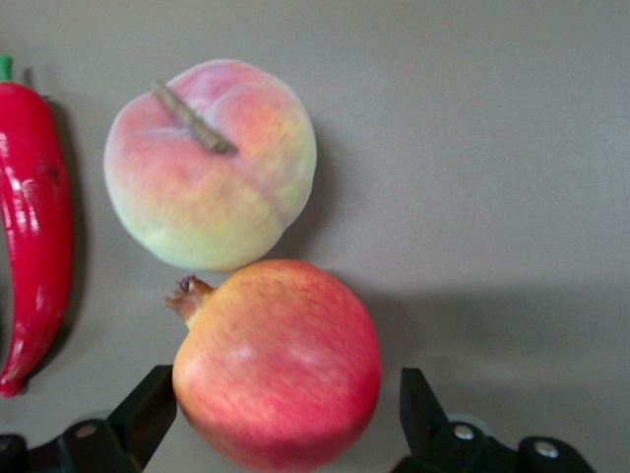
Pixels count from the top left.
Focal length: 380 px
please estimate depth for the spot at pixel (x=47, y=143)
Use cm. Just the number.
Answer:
18.3
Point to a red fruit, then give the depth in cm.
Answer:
(x=280, y=364), 11.4 centimetres
